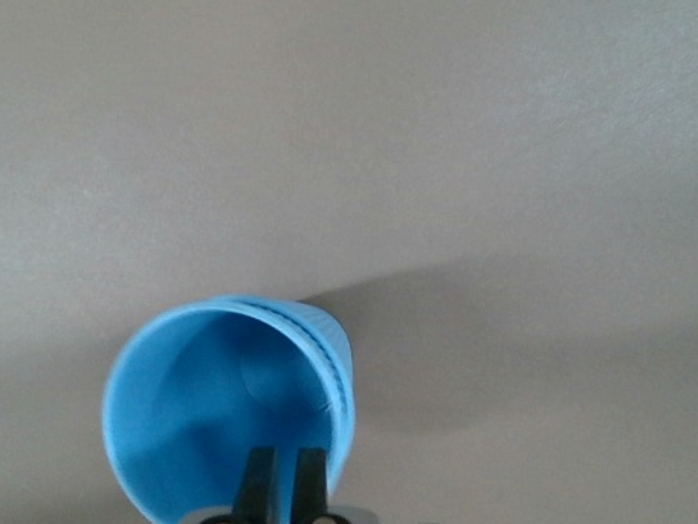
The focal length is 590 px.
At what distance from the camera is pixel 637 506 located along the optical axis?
30.2cm

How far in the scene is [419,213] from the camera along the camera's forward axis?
30.4 centimetres

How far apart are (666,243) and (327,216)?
0.545 ft

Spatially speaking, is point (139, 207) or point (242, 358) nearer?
point (242, 358)

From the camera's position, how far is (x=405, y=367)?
31.3cm

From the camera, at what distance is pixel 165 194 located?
32.3cm

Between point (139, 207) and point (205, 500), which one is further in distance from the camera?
point (139, 207)

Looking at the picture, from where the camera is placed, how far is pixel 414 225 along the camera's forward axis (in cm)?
30.5

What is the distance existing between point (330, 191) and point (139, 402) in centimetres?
14.9

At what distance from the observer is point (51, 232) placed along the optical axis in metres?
0.335

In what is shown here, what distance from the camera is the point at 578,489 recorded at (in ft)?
1.004

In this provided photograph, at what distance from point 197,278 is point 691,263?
0.822 feet

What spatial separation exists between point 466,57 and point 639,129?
0.292 ft

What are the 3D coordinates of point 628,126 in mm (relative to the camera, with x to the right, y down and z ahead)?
(133, -65, 286)

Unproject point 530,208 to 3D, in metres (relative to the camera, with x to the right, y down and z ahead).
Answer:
(0.090, -0.026, 0.296)

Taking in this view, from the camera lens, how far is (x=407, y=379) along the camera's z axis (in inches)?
12.33

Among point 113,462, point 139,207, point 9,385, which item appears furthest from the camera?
point 9,385

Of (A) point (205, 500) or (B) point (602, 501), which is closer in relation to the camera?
(A) point (205, 500)

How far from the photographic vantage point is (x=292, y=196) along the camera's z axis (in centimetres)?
31.3

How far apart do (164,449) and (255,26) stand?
214 millimetres

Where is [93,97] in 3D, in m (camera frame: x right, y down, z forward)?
(-0.142, -0.092, 0.323)

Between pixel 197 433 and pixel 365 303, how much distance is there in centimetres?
11.3

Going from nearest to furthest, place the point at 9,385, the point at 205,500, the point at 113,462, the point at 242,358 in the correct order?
the point at 113,462, the point at 205,500, the point at 242,358, the point at 9,385
